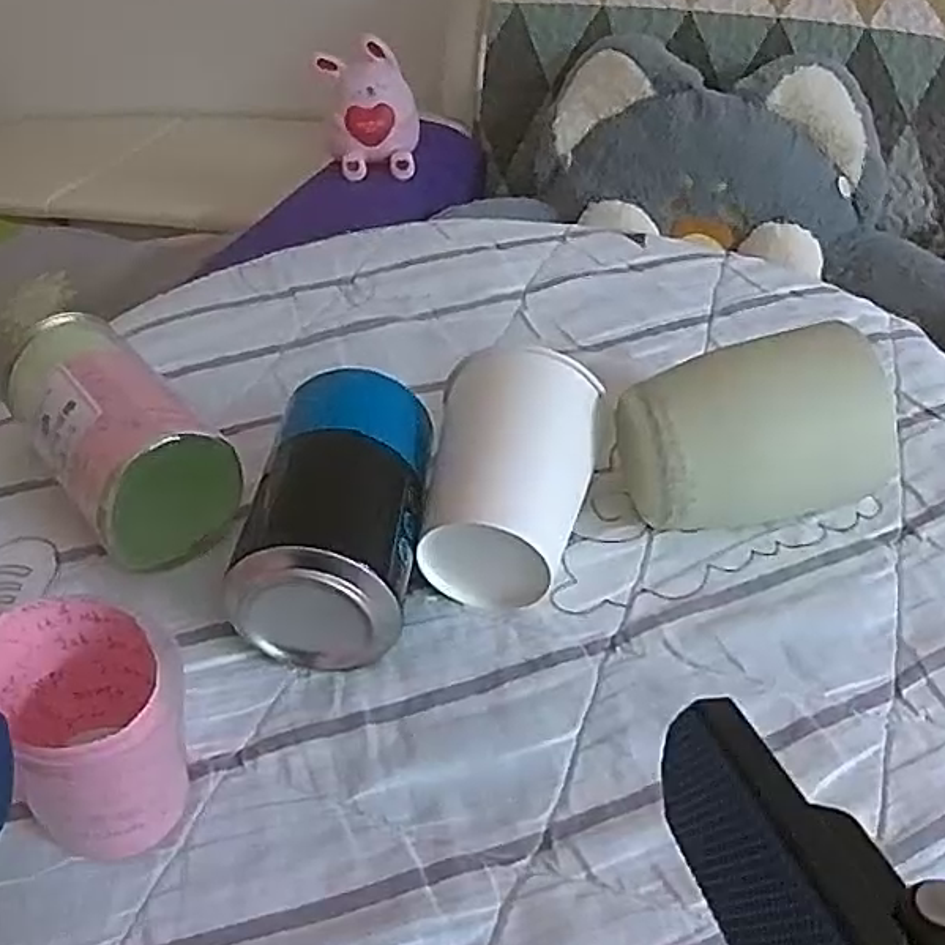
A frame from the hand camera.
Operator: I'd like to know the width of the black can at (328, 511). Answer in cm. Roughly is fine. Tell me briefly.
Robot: In reality, the black can at (328, 511) is 6 cm wide.
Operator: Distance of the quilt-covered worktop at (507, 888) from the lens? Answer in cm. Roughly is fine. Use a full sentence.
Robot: Seen from the camera, the quilt-covered worktop at (507, 888) lies at a depth of 28 cm.
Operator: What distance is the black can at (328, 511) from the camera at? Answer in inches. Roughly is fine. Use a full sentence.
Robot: The black can at (328, 511) lies at roughly 13 in from the camera.
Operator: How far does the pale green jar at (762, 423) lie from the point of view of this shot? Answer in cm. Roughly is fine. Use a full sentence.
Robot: In this image, the depth of the pale green jar at (762, 423) is roughly 36 cm.
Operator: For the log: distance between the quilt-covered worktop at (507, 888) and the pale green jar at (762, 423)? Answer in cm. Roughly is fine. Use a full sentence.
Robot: Measured point to point, the quilt-covered worktop at (507, 888) and the pale green jar at (762, 423) are 20 cm apart.
